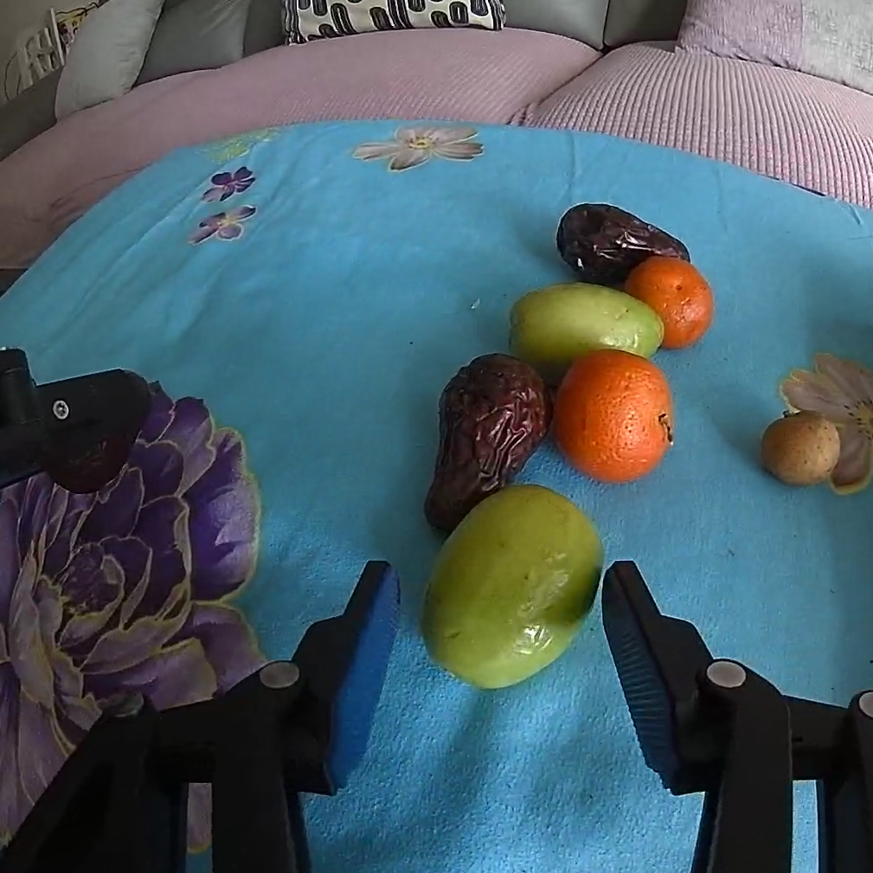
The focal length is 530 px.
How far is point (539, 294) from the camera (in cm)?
17.4
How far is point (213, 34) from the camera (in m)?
0.822
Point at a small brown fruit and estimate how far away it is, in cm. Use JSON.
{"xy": [799, 442], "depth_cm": 14.5}
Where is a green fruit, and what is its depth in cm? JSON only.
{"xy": [515, 579], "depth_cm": 11.2}
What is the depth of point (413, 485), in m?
0.162
